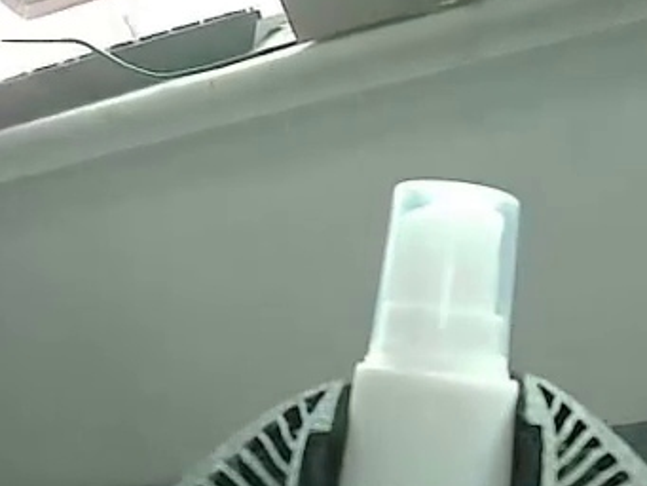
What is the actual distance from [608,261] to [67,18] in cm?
68.0

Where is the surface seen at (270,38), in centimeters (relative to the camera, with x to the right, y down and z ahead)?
(-2.8, -11.1, 47.3)

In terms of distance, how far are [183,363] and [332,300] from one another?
12.3 cm

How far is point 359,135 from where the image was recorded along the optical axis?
1.582 ft

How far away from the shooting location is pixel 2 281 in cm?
61.2

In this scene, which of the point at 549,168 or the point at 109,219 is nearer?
the point at 549,168

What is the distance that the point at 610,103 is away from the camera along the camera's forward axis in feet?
1.403

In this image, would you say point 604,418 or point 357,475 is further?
point 604,418

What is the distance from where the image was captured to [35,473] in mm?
681

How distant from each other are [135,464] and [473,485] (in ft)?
1.873

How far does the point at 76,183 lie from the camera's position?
0.558 metres

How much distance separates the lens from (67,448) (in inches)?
25.98

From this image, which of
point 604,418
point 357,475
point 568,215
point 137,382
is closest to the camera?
point 357,475

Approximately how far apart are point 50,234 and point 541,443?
51.4cm

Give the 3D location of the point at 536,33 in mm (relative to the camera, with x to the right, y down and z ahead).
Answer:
(103, -102, 406)

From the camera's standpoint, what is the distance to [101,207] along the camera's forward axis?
1.838 ft

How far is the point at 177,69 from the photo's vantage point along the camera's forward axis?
1.598 feet

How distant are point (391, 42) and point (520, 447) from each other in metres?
0.335

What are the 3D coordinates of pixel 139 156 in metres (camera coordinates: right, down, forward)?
(-0.109, -0.052, 0.536)

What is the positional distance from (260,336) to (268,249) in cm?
6.5

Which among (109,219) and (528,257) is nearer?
(528,257)

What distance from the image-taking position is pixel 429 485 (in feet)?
0.364

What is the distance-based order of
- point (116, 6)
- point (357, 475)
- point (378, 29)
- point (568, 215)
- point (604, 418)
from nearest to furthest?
point (357, 475) → point (378, 29) → point (568, 215) → point (604, 418) → point (116, 6)
